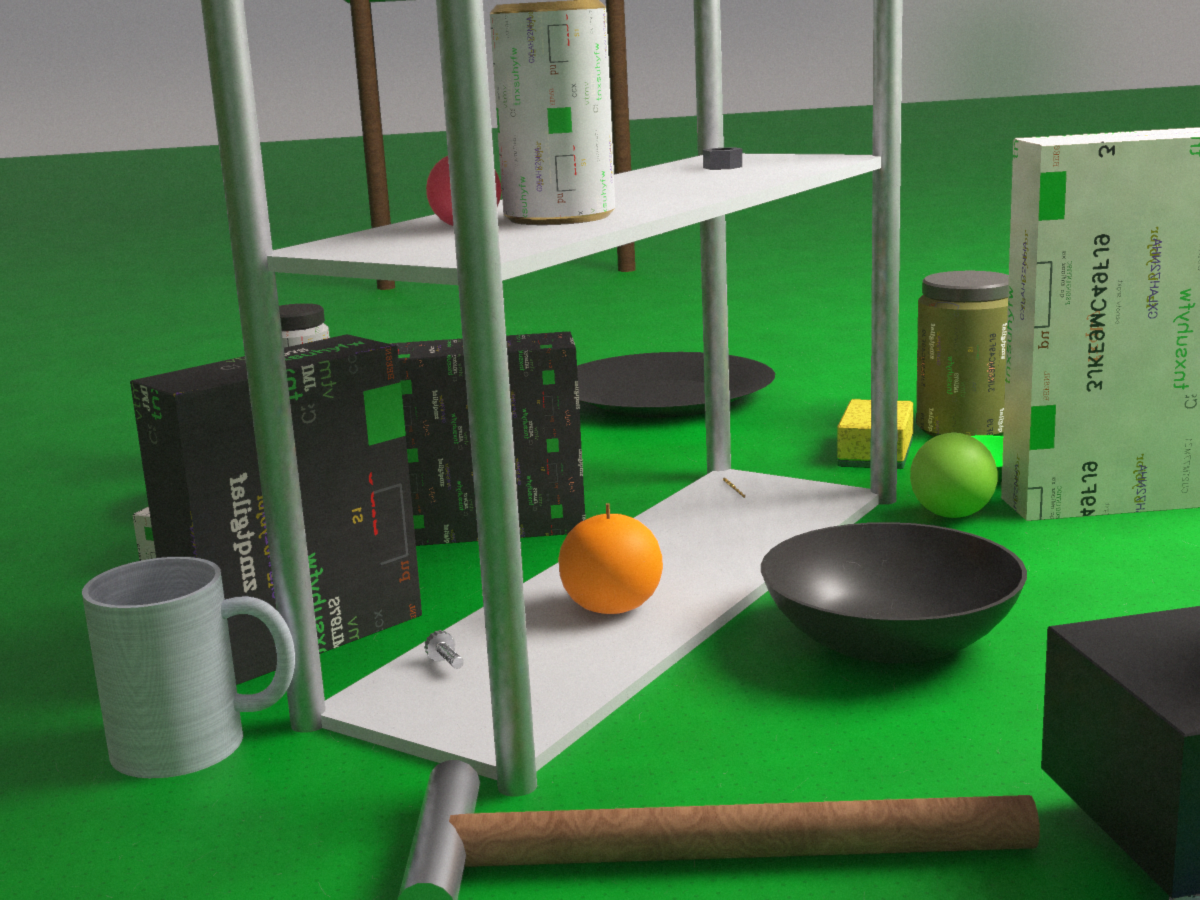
distance camera the box at 334,481
Roughly is fine. Use a full sentence.
=> Measured from the camera, the box at 334,481 is 36 inches away.
closer to camera: the plate at 662,383 or the can at 553,111? Use a full sentence.
=> From the camera's viewpoint, the closer of the plate at 662,383 and the can at 553,111 is the can.
Camera-to-ball at 953,475 range? Roughly is fine. Use a full sentence.
=> By my estimate, the ball at 953,475 is 43 inches from the camera.
Kindly provide the distance between the spot at 745,826 and the box at 334,481. Roughly is fine. Use a full sentence.
=> The direct distance between the spot at 745,826 and the box at 334,481 works out to 15 inches.
How far off is the spot at 1097,632 from whoever took this picture? Roughly is fine. Use a full sentence.
=> The spot at 1097,632 lies at roughly 27 inches from the camera.
How much distance separates the camera from the spot at 654,557? Roughly is fine. Use a full sentence.
=> The spot at 654,557 sits 37 inches from the camera.
What's the 3D distance the ball at 953,475 to the plate at 662,383? Roughly is fine. Use a full sentence.
=> As the crow flies, the ball at 953,475 to the plate at 662,383 is 21 inches.
